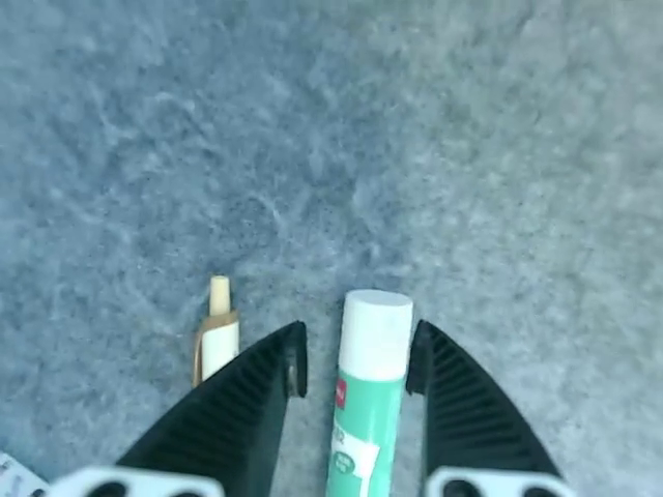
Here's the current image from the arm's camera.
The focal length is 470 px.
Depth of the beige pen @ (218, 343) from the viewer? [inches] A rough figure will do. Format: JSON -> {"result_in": 6}
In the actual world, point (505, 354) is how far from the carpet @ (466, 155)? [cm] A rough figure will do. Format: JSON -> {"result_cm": 7}
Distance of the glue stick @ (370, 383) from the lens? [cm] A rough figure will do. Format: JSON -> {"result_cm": 13}
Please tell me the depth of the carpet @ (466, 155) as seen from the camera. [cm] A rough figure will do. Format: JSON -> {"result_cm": 15}
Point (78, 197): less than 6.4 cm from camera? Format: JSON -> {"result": false}
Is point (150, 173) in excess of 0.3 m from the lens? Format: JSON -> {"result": false}
